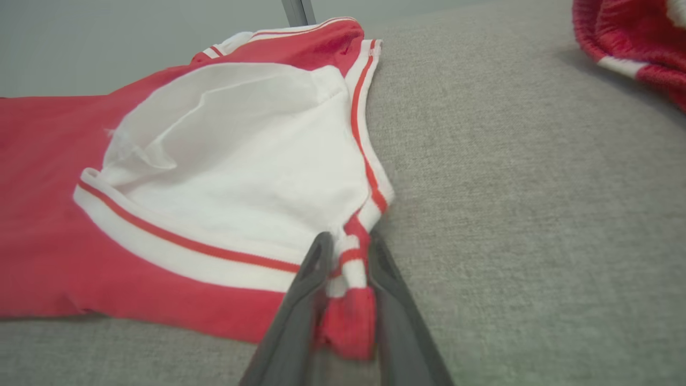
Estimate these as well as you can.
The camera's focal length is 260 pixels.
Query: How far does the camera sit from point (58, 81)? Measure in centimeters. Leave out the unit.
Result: 69
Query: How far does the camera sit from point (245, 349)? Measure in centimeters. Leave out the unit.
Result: 9
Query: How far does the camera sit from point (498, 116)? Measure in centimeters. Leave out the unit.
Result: 13
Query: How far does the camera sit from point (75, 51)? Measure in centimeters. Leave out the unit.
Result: 63
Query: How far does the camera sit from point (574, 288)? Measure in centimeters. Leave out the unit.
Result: 8
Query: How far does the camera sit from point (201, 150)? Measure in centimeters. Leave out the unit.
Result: 13
